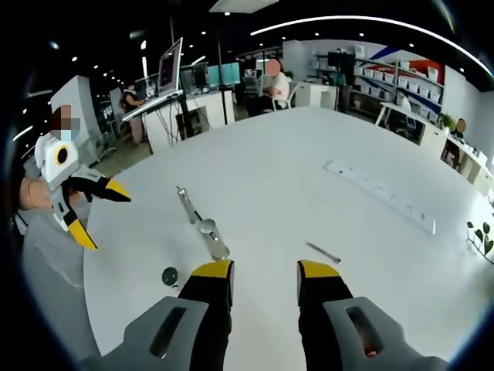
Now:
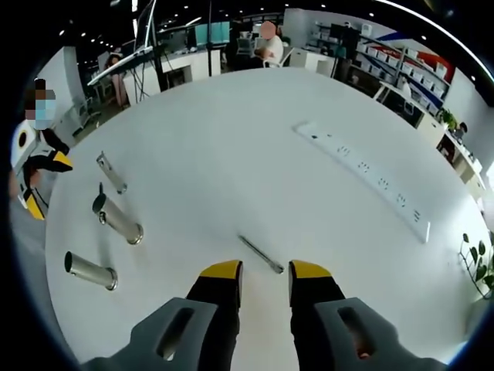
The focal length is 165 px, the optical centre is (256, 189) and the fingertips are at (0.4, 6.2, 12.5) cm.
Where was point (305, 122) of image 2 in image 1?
[330, 161]
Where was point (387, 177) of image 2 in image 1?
[396, 193]
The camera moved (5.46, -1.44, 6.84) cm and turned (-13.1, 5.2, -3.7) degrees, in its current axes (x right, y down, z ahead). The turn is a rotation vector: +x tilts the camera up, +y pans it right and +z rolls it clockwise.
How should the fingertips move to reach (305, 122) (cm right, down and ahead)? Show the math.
Same point in image 1: (330, 161)
Lens distortion: too large to triangulate
Depth ≈ 28.9 cm
Right of the camera ≈ 9.4 cm
Down from the camera ≈ -12.9 cm
From the fingertips = (right, down, depth) - fingertips = (9.4, -12.9, 28.9) - (0.4, 6.2, 12.5) = (9.0, -19.1, 16.4) cm
Between the fingers? no
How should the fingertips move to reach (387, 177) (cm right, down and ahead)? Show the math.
Same point in image 1: (396, 193)
Lens distortion: too large to triangulate
Depth ≈ 21.5 cm
Right of the camera ≈ 22.2 cm
Down from the camera ≈ -2.0 cm
From the fingertips = (right, down, depth) - fingertips = (22.2, -2.0, 21.5) - (0.4, 6.2, 12.5) = (21.8, -8.2, 9.0) cm
Between the fingers? no
